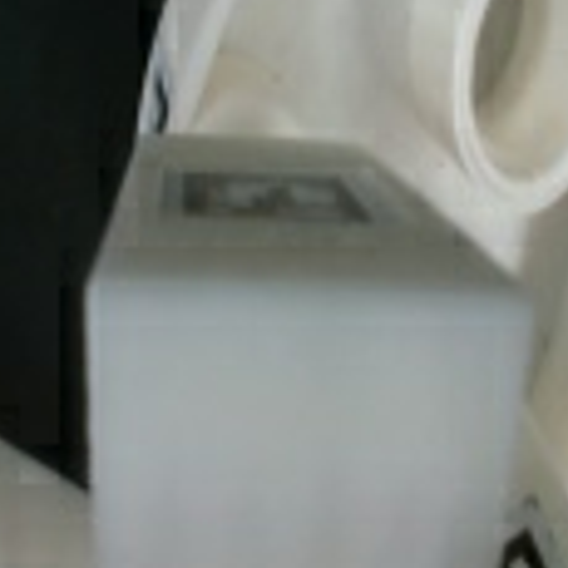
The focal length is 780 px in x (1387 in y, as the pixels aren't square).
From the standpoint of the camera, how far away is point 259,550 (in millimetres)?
67

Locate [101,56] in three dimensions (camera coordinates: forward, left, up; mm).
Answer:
(156, 37, 26)

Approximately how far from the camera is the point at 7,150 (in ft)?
0.509

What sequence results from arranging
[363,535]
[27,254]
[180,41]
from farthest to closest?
[27,254], [180,41], [363,535]

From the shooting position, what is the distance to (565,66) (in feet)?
0.511

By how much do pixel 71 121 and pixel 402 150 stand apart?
0.069 meters

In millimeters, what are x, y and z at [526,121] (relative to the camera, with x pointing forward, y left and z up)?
(160, -48, 18)

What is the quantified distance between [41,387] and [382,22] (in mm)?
84

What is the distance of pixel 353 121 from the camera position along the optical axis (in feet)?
0.529

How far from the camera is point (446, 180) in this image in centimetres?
16.9

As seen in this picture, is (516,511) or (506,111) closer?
(516,511)

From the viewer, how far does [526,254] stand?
0.585 ft

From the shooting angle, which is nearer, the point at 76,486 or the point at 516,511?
the point at 516,511

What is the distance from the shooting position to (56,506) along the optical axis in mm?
161

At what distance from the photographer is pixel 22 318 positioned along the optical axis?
16.3 cm

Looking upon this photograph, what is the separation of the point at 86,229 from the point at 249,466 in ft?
0.346

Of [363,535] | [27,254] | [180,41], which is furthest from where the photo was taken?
[27,254]

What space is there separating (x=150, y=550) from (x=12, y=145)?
10.4 cm

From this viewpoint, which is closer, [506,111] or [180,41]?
[180,41]

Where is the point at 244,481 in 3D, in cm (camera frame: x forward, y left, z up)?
(6.6, 0.3, -0.9)

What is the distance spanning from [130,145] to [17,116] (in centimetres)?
2.3

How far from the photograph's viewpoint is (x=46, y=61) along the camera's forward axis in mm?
154
